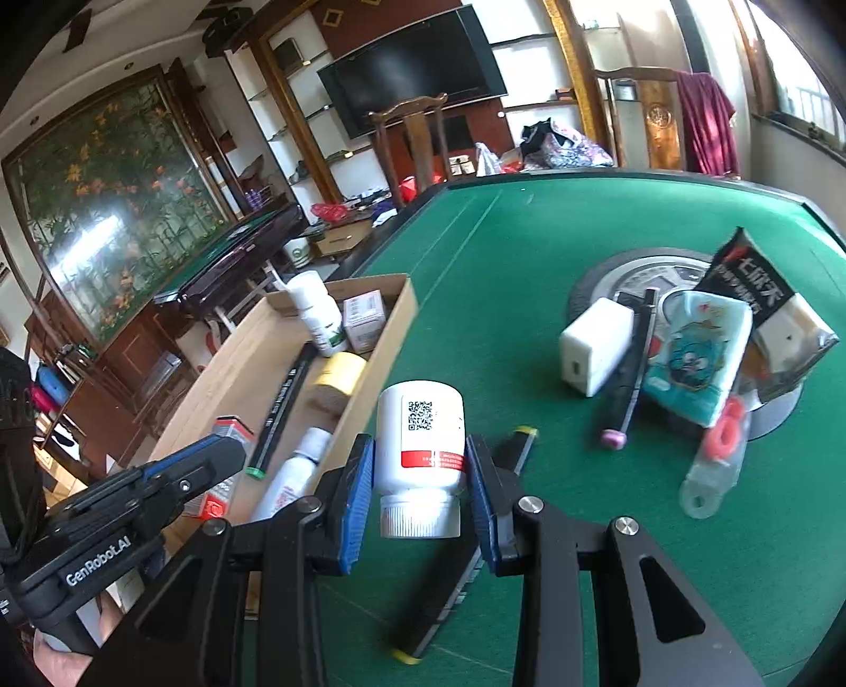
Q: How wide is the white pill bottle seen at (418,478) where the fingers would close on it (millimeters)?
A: Around 30 mm across.
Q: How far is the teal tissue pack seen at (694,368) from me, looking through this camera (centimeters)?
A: Estimated at 13.4 cm.
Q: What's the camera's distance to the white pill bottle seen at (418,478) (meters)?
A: About 0.100 m.
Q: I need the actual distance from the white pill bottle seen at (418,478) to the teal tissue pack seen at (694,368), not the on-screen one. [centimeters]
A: Approximately 16.2 cm.
